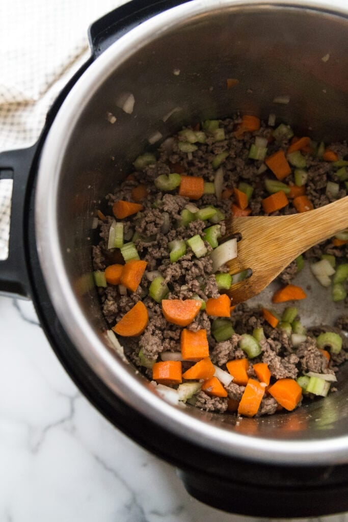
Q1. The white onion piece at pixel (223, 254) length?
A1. 2.4 cm

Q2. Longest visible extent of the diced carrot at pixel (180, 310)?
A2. 2.1 cm

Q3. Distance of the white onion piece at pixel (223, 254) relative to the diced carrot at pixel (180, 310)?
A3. 4.7 cm

